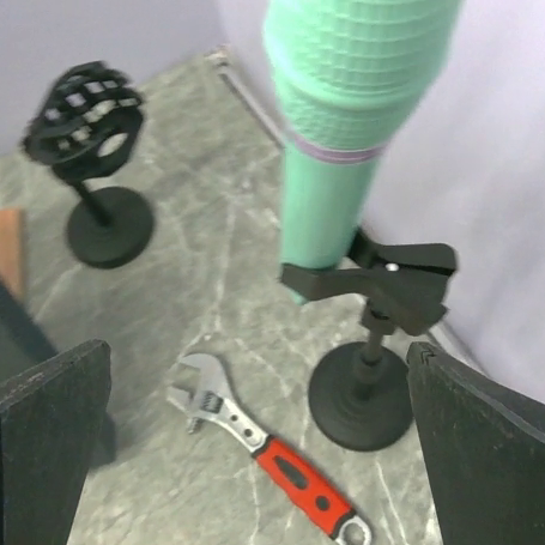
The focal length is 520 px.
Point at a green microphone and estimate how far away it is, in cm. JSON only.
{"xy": [356, 50], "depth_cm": 10.9}
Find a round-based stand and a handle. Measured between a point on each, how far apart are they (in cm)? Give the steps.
Round-based stand: at (365, 404), depth ≈ 51.1 cm
Handle: at (316, 497), depth ≈ 48.6 cm
Difference across the image ≈ 9.6 cm
Depth difference = 51.1 − 48.6 = 2.5 cm
Straight-line distance = √(difference across the image² + depth difference²) = √(9.6² + 2.5²) = 9.9 cm
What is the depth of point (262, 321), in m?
0.57
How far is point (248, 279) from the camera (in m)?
0.60
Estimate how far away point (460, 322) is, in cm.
56.0
